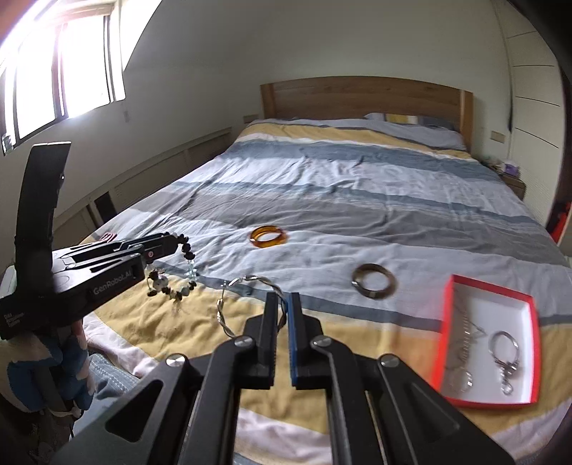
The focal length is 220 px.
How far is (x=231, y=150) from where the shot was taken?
1.293 m

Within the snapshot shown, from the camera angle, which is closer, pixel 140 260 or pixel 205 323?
pixel 140 260

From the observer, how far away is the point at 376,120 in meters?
1.386

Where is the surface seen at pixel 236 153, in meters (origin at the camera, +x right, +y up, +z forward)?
(-0.280, 0.524, 1.227)

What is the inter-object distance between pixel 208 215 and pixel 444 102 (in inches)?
73.58

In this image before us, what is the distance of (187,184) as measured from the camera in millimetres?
867

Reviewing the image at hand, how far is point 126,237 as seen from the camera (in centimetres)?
55.0

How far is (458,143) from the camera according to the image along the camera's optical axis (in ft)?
3.388

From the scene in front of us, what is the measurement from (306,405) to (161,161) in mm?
1749

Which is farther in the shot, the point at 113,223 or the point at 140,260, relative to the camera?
the point at 113,223

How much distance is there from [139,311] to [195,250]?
194 mm

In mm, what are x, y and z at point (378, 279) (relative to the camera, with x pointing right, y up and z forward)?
(165, -67, 353)

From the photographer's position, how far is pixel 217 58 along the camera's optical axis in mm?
1595

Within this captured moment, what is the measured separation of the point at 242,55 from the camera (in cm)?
152.7

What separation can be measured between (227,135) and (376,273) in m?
2.205

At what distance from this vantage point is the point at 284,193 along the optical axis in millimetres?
667

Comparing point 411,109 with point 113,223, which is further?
point 411,109
